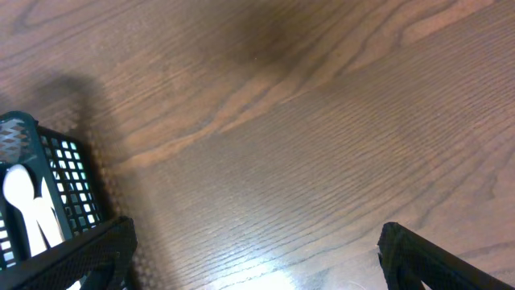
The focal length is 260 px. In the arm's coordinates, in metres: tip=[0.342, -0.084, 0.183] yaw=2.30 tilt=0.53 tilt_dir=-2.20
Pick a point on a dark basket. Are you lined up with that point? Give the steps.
Dark basket: pixel (36, 147)
Spot straight below the gripper: (277, 191)
Error right in the picture ≈ -0.213 m
Error up in the picture ≈ 0.042 m
Picture right, in the arm's axes = (cos(yaw), sin(yaw)) = (cos(2.30), sin(2.30)) = (-0.666, 0.746)
Picture up, in the arm's axes = (-sin(yaw), cos(yaw)) = (-0.746, -0.666)
Move = error right · picture right + error up · picture up = -0.213 · (-0.666, 0.746) + 0.042 · (-0.746, -0.666) = (0.111, -0.187) m
Target = tip + move = (0.342, -0.084) + (0.111, -0.187) = (0.453, -0.271) m
Length of the move = √(0.111² + (-0.187)²) = 0.217 m
Lined up (within 0.02 m)? 0.217 ≥ 0.02, so no
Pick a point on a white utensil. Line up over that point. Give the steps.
White utensil: pixel (18, 188)
Spot straight below the gripper: (277, 191)
Error right in the picture ≈ -0.302 m
Error up in the picture ≈ -0.001 m
Picture right, in the arm's axes = (cos(yaw), sin(yaw)) = (cos(2.30), sin(2.30)) = (-0.666, 0.746)
Picture up, in the arm's axes = (-sin(yaw), cos(yaw)) = (-0.746, -0.666)
Move = error right · picture right + error up · picture up = -0.302 · (-0.666, 0.746) + (-0.001) · (-0.746, -0.666) = (0.202, -0.225) m
Target = tip + move = (0.342, -0.084) + (0.202, -0.225) = (0.544, -0.309) m
Length of the move = √(0.202² + (-0.225)²) = 0.302 m
Already lined up (within 0.02 m)? 0.302 ≥ 0.02, so no
